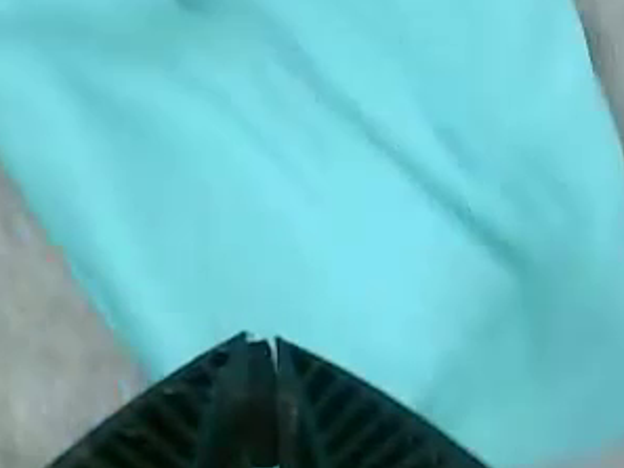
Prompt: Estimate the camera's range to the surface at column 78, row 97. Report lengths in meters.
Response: 0.203 meters.

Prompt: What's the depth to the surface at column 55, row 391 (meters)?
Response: 0.229 meters.

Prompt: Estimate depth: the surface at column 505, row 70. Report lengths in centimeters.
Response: 20.7 centimeters.

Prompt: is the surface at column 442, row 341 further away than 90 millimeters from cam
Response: Yes.

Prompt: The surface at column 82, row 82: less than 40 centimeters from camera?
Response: Yes.

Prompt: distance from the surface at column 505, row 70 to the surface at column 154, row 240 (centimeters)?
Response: 8.7 centimeters.

